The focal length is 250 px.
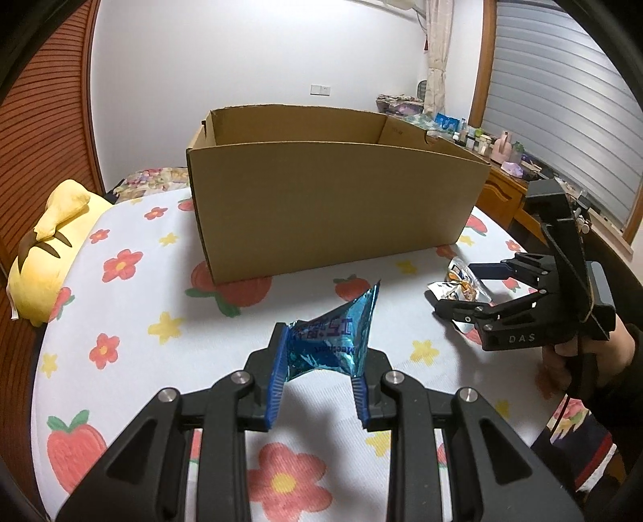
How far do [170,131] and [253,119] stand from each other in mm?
1811

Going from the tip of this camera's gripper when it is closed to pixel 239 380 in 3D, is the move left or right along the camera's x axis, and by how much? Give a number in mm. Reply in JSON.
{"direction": "left", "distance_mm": 26}

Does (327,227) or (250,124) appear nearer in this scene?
(327,227)

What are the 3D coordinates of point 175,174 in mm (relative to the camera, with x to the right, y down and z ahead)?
(-738, -465, 1045)

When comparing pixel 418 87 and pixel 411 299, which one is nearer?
pixel 411 299

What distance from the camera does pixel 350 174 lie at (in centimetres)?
17.2

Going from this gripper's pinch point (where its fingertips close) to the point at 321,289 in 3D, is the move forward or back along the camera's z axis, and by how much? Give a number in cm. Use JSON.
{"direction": "forward", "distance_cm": 8.7}

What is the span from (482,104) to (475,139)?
358 mm

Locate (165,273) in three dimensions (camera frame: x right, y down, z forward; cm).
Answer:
(-15.0, 0.7, 20.8)

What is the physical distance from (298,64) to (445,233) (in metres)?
2.000

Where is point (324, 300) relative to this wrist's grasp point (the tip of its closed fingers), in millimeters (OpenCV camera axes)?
(4, -6, 78)

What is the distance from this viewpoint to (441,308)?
199mm

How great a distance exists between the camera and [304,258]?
0.721 ft

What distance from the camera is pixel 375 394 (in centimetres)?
7.0

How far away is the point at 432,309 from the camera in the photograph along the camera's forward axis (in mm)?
211

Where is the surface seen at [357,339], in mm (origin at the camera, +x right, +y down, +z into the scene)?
(14, 27, 88)

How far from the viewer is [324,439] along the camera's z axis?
0.403 feet

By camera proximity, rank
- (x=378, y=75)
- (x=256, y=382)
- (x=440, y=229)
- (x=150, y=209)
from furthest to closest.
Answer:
(x=378, y=75), (x=150, y=209), (x=440, y=229), (x=256, y=382)

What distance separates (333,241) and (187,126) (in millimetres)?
1996

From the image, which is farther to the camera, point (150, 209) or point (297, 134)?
point (297, 134)

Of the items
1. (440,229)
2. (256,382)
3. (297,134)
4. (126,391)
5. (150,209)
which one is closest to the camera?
(256,382)

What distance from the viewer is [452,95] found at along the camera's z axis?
150.2cm

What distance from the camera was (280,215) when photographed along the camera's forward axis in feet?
0.586

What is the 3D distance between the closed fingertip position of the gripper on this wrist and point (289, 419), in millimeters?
63

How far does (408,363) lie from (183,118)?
2110 millimetres

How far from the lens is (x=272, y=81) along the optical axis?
1523 mm

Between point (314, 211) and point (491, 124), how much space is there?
6.711ft
